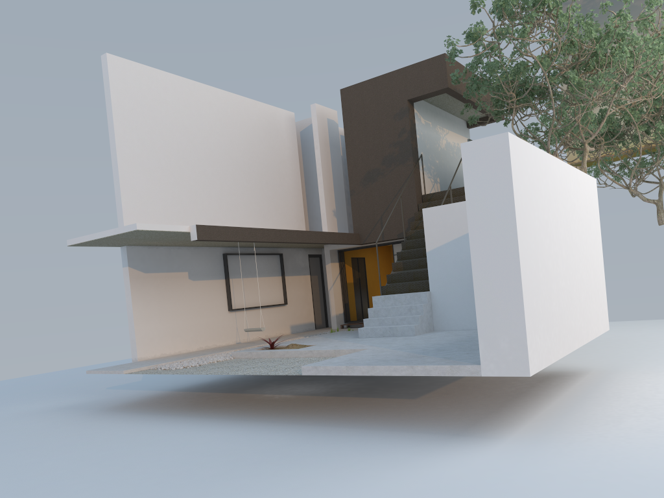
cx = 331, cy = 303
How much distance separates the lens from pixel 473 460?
16.9 feet

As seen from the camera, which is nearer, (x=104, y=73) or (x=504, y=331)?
(x=504, y=331)

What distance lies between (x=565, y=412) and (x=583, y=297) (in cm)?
178

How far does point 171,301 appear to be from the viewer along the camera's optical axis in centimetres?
1152

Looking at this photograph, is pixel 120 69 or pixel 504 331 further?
pixel 120 69

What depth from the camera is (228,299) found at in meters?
12.7

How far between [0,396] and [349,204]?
10358 millimetres

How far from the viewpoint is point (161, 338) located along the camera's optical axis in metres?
11.2

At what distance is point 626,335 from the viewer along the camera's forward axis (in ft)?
43.4

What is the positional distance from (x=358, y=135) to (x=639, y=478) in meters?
10.8

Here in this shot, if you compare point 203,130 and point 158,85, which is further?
point 203,130

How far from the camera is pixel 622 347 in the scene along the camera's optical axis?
11408 mm

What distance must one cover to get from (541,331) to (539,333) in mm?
56

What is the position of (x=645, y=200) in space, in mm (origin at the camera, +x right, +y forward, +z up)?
(8681, 15852, 2854)

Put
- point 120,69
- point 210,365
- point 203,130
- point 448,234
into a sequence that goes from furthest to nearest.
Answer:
point 203,130 → point 120,69 → point 448,234 → point 210,365

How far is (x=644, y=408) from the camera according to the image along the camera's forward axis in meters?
6.44

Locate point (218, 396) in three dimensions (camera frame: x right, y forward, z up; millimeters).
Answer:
(-1998, 10111, -1650)

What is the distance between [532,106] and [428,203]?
2.96 metres

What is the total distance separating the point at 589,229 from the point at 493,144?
3.46 meters

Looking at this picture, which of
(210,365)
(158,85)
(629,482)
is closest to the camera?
(629,482)

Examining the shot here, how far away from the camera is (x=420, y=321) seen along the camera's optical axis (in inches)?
396

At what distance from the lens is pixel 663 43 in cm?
1123

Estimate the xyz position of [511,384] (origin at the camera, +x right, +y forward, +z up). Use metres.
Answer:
(2.70, 8.64, -1.22)
